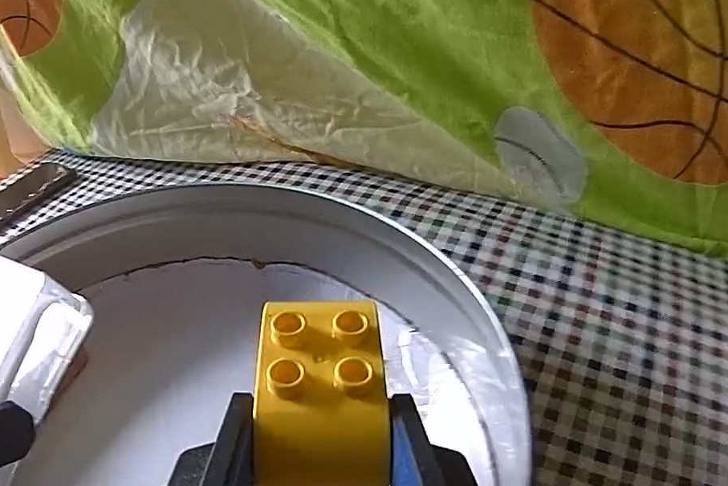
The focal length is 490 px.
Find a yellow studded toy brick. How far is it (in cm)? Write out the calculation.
Location: (323, 443)
Endpoints: (254, 405), (386, 402)
Size in pixels = sqrt((386 - 254)**2 + (405 - 402)**2) = 132 px
True size ~ 3.1 cm
Distance = focal length * true size / size in pixels = 490 * 3.1 / 132 = 11.5 cm
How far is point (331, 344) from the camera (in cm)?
12.3
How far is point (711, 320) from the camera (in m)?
0.21
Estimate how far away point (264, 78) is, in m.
0.33
